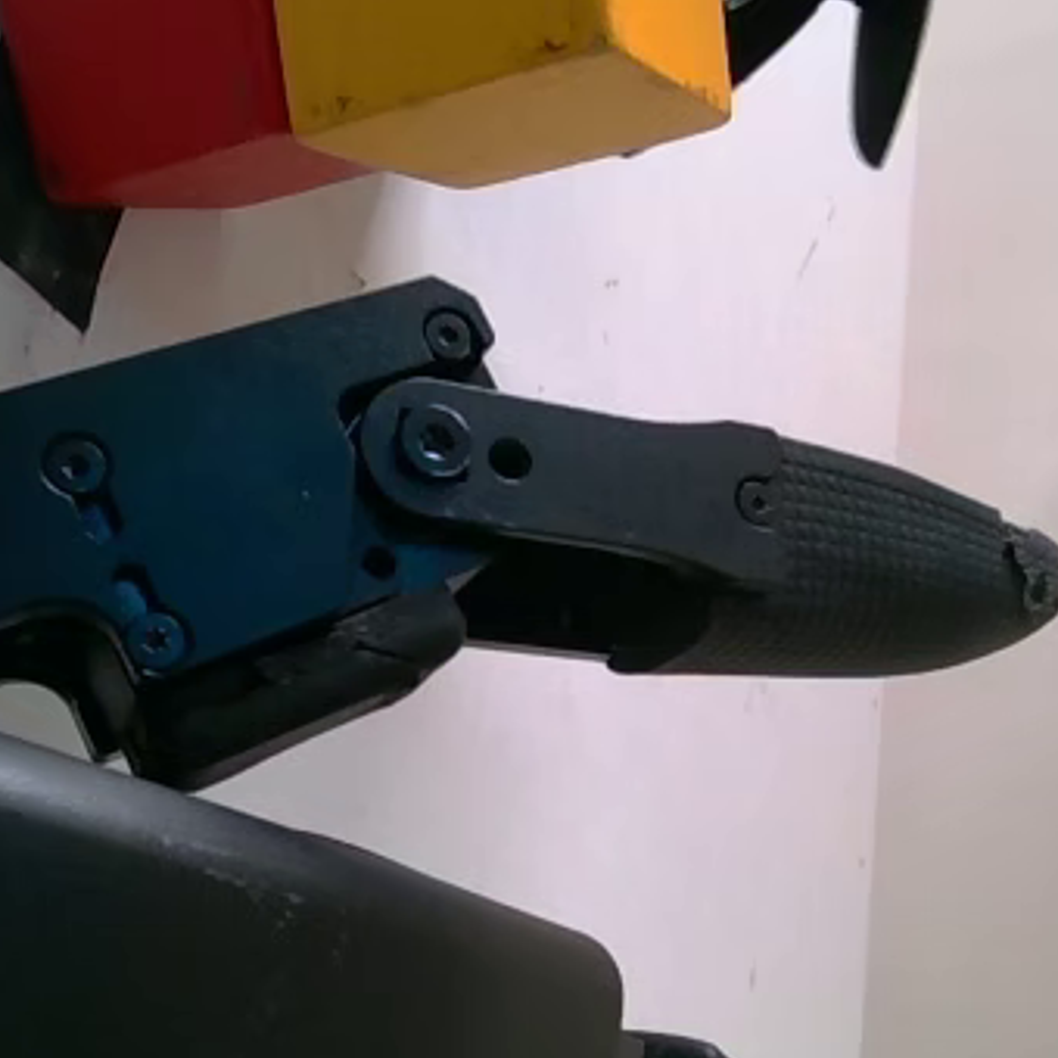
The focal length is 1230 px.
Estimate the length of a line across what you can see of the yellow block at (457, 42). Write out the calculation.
Physical size ≈ 5.6 cm
Edge pixels: (281, 42), (723, 42)
Apparent size = 723 − 281 = 442 px
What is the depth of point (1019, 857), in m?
0.511
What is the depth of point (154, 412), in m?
0.083
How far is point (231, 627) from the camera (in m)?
0.083
